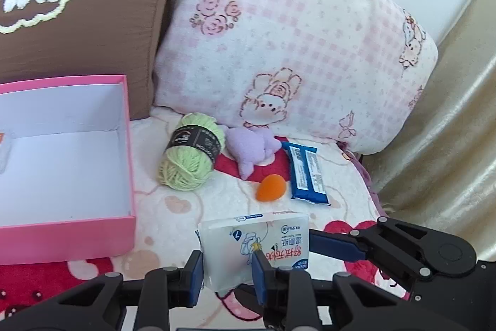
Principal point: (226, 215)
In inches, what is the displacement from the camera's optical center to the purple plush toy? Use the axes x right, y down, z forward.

(1.6, -3.1, 16.9)

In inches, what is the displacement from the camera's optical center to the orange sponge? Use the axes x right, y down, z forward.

(2.8, -0.4, 16.0)

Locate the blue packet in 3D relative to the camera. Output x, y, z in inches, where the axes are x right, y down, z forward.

(5.7, -0.8, 17.8)

